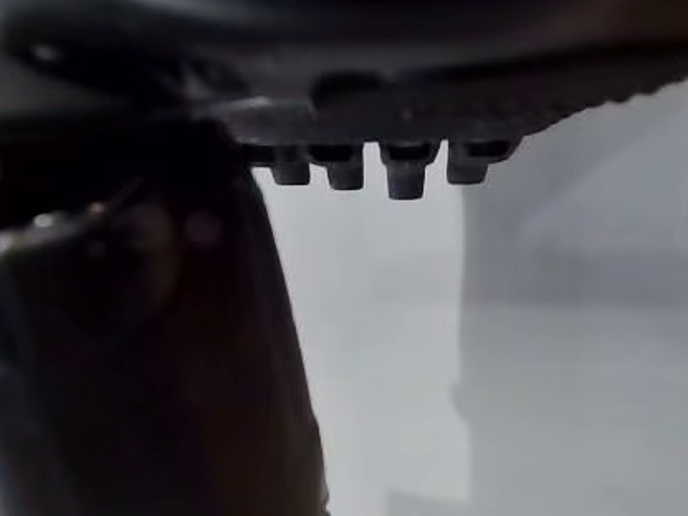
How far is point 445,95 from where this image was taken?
0.060 m

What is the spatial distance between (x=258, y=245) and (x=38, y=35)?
3.3cm

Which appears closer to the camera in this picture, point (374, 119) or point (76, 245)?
point (76, 245)

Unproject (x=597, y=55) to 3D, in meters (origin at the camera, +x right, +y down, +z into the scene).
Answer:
(0.028, -0.023, 0.055)

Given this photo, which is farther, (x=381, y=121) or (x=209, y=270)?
(x=381, y=121)

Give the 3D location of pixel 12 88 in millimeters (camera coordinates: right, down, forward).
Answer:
(-36, -18, 52)

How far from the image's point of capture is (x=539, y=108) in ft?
0.205

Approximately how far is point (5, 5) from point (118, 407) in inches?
1.66

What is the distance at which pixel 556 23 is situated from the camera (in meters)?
0.052

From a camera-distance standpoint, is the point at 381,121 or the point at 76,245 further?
the point at 381,121

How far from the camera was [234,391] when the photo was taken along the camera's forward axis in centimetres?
5.0

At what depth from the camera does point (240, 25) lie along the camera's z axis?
0.050m

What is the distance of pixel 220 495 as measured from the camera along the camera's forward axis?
58mm

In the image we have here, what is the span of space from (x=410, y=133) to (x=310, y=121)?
0.017 meters

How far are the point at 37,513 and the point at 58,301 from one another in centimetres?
2.8

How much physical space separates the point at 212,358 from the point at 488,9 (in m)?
0.045

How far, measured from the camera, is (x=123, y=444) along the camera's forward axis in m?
0.047

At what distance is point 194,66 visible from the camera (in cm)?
5.4

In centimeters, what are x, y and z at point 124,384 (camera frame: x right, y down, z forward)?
(-1.8, 1.1, 4.2)

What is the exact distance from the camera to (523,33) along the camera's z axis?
0.053 meters
